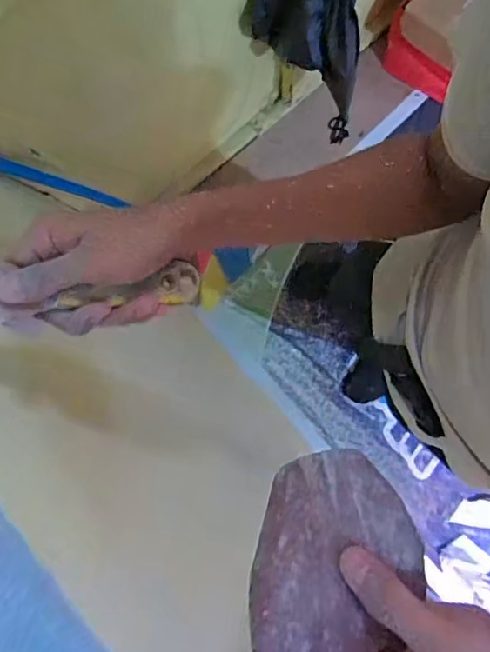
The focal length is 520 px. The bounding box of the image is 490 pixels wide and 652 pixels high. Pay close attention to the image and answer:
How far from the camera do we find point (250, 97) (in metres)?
1.266

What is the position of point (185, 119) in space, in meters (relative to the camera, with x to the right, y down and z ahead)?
(-0.150, -0.532, 1.226)

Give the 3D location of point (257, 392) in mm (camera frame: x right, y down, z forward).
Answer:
(39, 155, 1558)

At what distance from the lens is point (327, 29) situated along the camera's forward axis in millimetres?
882

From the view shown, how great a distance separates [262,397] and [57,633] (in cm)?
128.6

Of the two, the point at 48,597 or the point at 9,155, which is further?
the point at 9,155

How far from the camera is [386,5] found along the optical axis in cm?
130.0

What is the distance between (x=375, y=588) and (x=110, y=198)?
812mm

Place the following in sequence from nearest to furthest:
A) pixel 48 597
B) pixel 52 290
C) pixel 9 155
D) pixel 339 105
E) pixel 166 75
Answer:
pixel 48 597 < pixel 52 290 < pixel 9 155 < pixel 166 75 < pixel 339 105

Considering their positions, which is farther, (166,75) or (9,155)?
(166,75)

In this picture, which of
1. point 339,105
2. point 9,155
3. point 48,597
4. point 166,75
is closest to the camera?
point 48,597

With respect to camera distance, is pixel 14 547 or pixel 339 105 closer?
pixel 14 547

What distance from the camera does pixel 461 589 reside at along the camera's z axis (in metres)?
1.546

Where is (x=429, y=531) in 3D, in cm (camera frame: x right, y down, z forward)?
(51.2, 52.2, 157.5)

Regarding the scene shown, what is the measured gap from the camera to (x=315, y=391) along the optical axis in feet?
5.084

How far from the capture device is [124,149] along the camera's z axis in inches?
48.59

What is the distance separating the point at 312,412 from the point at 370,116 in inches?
38.91

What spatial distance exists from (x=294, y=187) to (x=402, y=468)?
4.450 ft

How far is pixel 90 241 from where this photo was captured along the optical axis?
0.333 meters

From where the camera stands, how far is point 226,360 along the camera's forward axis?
1558 millimetres

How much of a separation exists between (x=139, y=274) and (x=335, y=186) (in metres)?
0.159

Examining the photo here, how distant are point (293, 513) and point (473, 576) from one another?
1469mm

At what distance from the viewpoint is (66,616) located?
0.292 m
